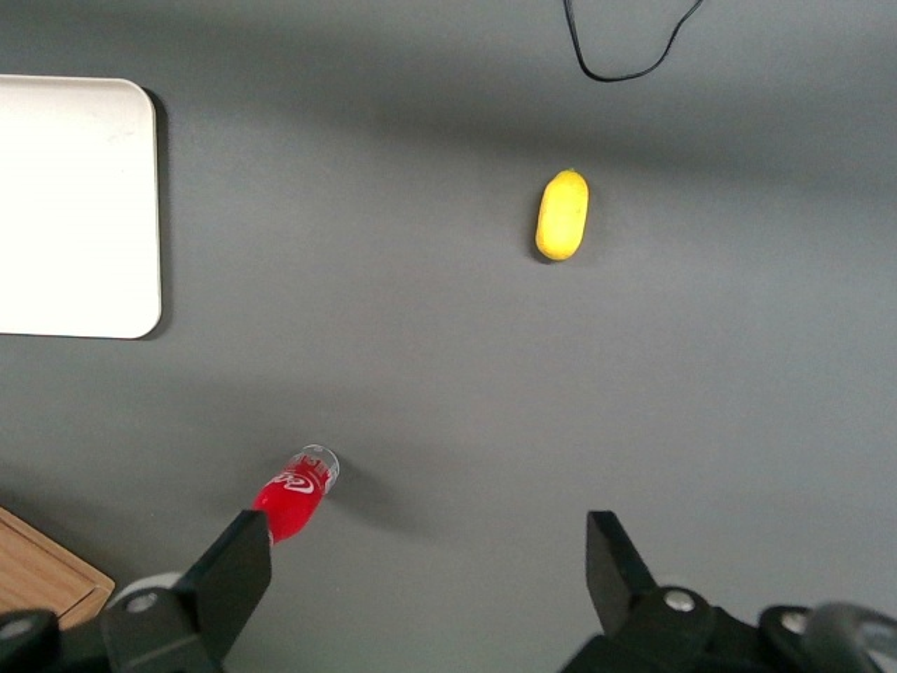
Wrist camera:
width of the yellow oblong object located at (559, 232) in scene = 0.043 m
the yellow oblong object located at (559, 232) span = 0.085 m
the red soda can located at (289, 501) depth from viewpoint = 0.526 m
